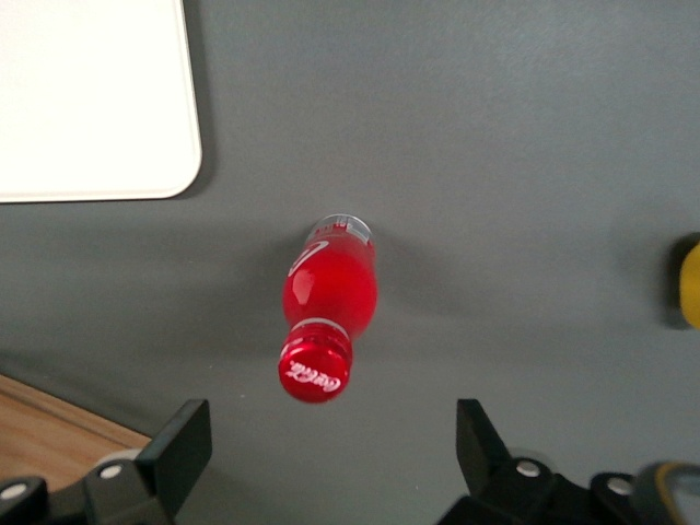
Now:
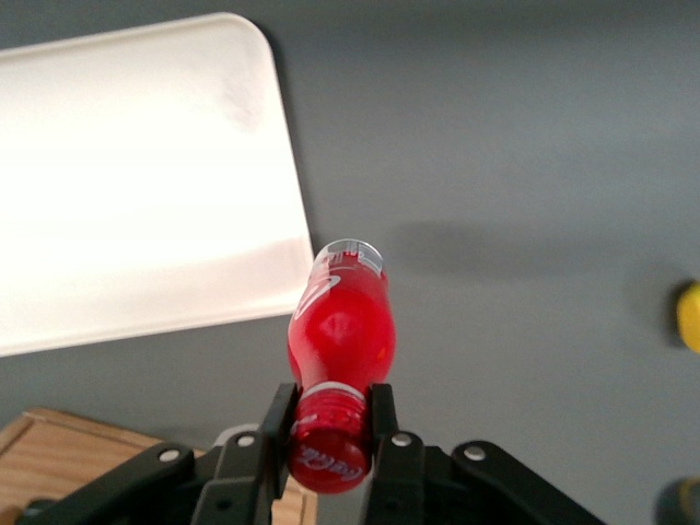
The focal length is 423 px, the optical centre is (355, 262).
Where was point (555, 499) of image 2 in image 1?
on the gripper
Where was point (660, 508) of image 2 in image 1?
out of view
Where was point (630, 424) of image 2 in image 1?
[605, 431]
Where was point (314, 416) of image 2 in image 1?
moved
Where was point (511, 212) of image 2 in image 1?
[471, 101]
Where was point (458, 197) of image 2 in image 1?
[402, 68]
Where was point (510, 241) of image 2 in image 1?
[467, 143]
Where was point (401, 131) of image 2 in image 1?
out of view
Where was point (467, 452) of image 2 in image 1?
on the gripper
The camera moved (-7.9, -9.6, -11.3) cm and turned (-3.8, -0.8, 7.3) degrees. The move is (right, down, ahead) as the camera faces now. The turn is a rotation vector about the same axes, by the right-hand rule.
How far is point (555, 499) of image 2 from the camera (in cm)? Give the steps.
In image 1: it moves with the camera, so can't triangulate
Estimated depth ~ 8.5 cm
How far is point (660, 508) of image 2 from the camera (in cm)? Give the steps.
In image 1: out of view, so can't triangulate
Estimated depth ~ 55.0 cm
